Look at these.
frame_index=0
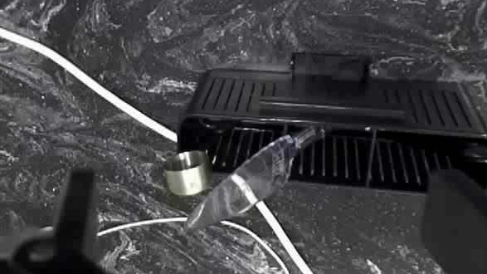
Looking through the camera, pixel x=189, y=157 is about 0.505 metres away.
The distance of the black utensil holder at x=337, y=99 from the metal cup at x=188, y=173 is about 0.156 metres.
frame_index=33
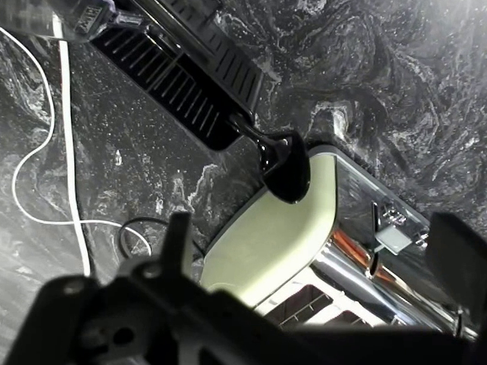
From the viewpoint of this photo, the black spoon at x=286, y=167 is 0.391 metres away.
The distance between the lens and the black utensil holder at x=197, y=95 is 0.399 metres.
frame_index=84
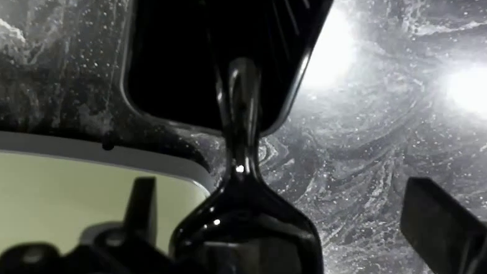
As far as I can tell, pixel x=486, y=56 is 0.289 metres from the camera.
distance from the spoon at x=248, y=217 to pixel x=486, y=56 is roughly 0.201 metres
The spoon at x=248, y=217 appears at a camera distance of 0.168 metres.
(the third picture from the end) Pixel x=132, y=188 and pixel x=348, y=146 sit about 0.279 metres from each other.
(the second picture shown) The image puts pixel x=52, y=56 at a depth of 0.516 metres.
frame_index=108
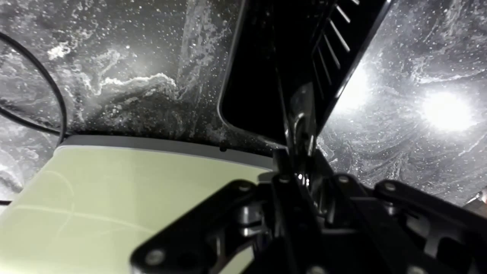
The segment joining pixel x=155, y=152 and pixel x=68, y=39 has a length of 0.134 metres.
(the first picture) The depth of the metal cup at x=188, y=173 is 0.496 metres.
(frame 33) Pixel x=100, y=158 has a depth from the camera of 0.591 metres.
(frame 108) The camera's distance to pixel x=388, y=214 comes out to 0.096 metres.
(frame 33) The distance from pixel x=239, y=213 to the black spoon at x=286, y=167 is 0.220 metres.
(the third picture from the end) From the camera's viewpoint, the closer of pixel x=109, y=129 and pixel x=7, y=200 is pixel x=109, y=129.
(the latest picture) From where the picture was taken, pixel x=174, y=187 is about 0.277 metres away.
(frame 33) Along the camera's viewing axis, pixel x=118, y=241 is 0.670 metres out.
